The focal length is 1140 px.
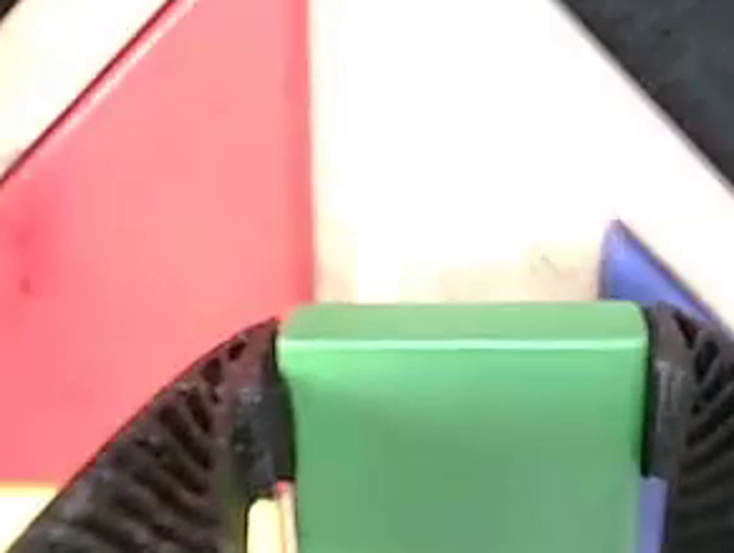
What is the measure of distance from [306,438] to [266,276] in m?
0.022

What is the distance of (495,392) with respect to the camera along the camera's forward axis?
0.120 m

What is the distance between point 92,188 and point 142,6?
0.022 meters

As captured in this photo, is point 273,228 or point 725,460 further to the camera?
point 273,228

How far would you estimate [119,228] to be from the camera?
5.31 inches

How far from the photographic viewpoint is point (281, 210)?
0.134 metres

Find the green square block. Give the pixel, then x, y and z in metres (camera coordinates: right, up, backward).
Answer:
(460, 475), at (0.010, -0.022, -0.126)

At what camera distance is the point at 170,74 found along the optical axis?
0.419 feet

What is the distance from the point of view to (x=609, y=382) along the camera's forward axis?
11.9cm

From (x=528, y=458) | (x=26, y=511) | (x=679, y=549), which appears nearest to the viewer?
(x=679, y=549)

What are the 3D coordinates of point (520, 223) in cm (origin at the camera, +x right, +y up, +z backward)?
(1.9, 0.6, -13.7)

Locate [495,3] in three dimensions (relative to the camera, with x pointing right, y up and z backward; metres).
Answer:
(0.014, 0.030, -0.126)

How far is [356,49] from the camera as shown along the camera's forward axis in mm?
129

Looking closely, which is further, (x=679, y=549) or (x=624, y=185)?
(x=624, y=185)

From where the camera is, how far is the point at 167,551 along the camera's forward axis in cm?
9.7

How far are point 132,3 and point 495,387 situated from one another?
57mm

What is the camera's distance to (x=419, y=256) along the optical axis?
0.457 feet
